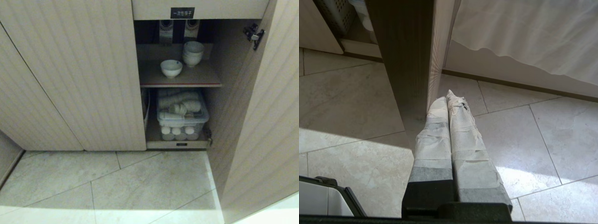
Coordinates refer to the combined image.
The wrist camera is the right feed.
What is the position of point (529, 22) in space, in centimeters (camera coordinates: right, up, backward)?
(21.9, 24.6, -56.1)

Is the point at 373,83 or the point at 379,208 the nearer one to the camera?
the point at 379,208

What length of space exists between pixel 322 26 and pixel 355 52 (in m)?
0.175

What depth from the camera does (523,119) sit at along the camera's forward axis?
874 mm

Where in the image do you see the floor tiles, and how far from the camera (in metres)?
(324,103), 0.789 metres

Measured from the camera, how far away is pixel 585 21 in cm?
53.9

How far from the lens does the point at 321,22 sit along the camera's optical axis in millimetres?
646

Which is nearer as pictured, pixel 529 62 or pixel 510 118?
pixel 529 62

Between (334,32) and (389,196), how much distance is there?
65.2 cm

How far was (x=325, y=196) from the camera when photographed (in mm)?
455

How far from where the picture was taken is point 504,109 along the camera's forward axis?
88.0 centimetres

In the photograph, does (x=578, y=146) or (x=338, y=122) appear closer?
(x=338, y=122)

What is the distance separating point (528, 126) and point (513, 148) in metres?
0.120

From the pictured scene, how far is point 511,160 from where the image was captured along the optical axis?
2.648ft

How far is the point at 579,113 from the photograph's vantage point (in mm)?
921

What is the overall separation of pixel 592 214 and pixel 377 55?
3.434ft

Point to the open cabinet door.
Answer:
[414,62]

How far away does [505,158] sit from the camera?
2.652 ft

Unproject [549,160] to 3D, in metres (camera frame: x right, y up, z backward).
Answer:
(0.403, -0.194, -0.829)
